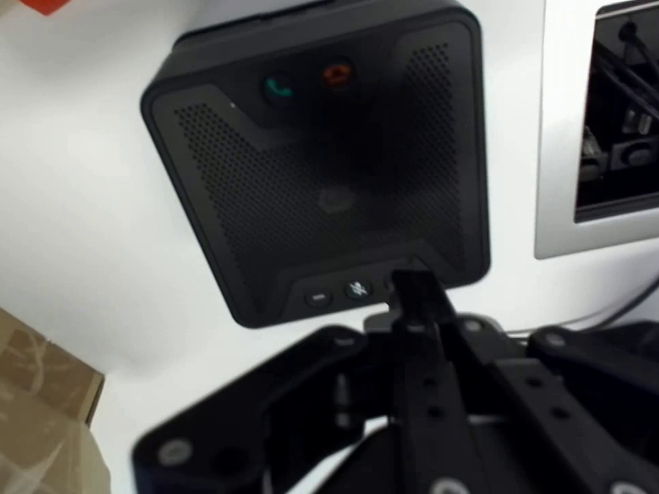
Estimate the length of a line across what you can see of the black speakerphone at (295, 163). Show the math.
Real size: about 11.3 cm
Opposite edges: (175, 189), (484, 124)
Size in the image = sqrt((484 - 175)^2 + (189 - 124)^2) = 316 px
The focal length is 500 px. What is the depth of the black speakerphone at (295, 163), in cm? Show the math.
Distance = focal length * real size / size in the image = 500 * 11.3 / 316 = 17.9 cm
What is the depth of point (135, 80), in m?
0.23
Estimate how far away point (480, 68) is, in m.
0.17
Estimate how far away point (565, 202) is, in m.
0.29
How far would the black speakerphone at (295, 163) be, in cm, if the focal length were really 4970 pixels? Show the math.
Distance = focal length * real size / size in the image = 4970 * 11.3 / 316 = 177.7 cm
